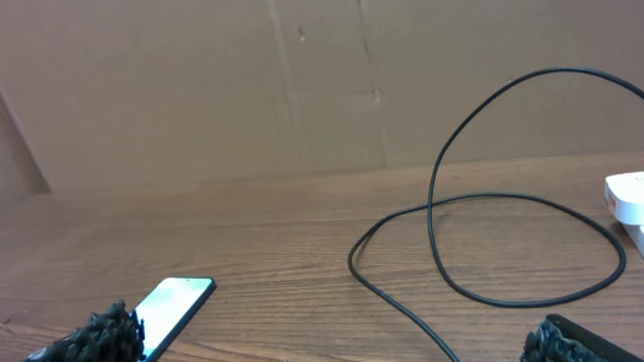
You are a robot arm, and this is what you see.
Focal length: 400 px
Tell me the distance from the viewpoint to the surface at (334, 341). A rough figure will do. 34 centimeters
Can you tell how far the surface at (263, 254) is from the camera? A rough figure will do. 50 centimeters
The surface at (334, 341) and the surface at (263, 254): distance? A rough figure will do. 18 centimeters
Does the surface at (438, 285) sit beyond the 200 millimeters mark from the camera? yep
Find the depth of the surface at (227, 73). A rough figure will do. 69 centimeters
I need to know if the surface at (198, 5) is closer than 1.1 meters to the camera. yep
